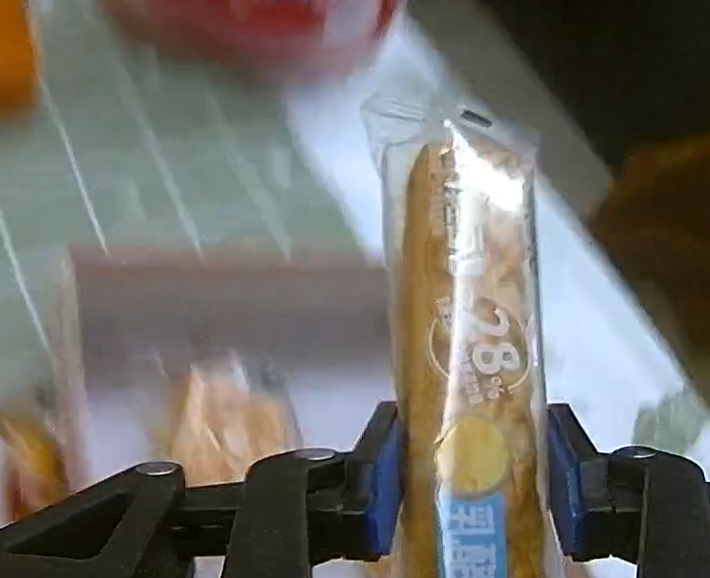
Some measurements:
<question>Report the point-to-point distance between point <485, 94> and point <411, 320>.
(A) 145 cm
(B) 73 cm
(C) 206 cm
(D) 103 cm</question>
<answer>C</answer>
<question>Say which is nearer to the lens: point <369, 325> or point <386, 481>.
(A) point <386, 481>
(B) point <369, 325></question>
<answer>A</answer>
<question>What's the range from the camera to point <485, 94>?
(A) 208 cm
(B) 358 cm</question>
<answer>A</answer>
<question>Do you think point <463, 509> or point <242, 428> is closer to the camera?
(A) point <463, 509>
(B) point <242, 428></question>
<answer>A</answer>
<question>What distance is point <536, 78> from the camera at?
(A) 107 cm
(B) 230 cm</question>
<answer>B</answer>
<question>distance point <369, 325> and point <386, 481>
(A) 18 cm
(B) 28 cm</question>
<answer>B</answer>
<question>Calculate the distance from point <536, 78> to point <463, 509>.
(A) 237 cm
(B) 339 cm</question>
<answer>A</answer>
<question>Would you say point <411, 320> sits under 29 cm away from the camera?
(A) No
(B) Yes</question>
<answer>B</answer>
